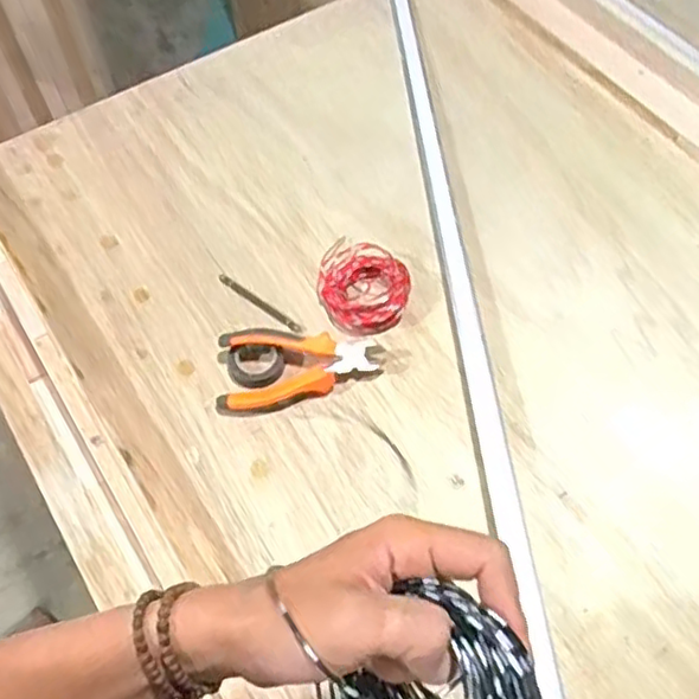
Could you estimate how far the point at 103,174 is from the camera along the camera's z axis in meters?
0.849

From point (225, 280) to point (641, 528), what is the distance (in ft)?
1.517

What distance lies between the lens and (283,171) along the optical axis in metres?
0.854

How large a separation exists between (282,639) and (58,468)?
44.2 centimetres

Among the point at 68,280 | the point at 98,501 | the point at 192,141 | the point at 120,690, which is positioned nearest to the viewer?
the point at 120,690

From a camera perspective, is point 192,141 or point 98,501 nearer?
point 98,501

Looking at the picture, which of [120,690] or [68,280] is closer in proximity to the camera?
[120,690]

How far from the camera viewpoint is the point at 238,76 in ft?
3.004

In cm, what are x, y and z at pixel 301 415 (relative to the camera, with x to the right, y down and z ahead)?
(-4.5, 6.1, 67.4)

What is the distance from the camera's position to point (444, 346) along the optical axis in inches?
28.10

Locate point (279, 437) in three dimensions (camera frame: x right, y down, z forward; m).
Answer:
(-0.065, 0.081, 0.667)

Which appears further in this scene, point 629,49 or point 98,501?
point 629,49

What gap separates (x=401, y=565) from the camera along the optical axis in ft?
0.982

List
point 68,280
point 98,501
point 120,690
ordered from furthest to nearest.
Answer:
point 68,280, point 98,501, point 120,690

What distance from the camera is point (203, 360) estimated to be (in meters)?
0.711

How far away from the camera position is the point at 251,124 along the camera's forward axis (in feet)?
2.912

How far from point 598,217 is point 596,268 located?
69mm

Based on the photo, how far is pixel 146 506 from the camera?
61.8cm

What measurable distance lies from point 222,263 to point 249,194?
0.104 meters

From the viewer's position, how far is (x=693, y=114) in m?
0.843

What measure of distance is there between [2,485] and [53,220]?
3.492ft

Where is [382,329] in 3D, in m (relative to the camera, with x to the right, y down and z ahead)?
(0.032, -0.019, 0.714)

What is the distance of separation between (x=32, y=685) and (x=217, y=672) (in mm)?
80
